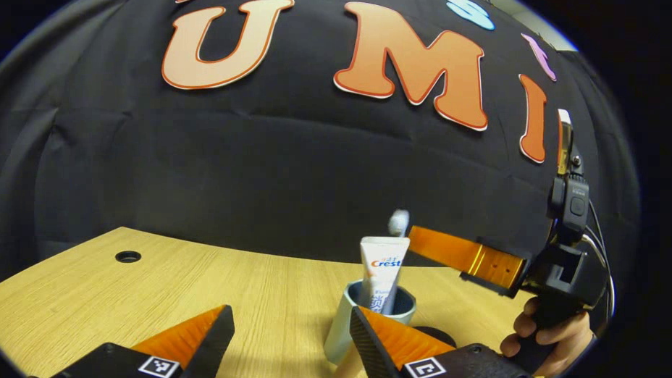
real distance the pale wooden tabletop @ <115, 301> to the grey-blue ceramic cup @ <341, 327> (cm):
33.5
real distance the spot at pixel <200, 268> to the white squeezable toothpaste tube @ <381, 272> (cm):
36.4
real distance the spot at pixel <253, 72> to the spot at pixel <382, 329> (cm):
51.3
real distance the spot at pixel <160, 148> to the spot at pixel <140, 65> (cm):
30.6
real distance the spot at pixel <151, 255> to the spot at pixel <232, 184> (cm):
25.9
